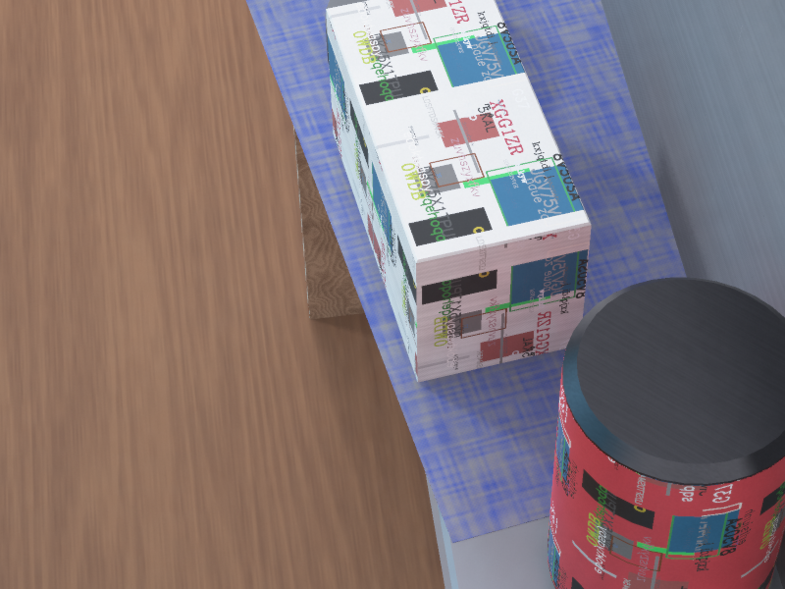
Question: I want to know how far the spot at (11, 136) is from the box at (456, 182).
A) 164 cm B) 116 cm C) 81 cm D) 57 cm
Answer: B

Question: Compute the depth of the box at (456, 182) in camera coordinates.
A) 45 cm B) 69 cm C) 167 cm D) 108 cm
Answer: B

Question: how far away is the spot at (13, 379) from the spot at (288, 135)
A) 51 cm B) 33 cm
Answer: B

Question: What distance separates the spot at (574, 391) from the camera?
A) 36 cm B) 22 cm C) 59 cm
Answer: C

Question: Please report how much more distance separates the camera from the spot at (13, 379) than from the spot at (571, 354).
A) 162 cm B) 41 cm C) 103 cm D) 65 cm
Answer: C

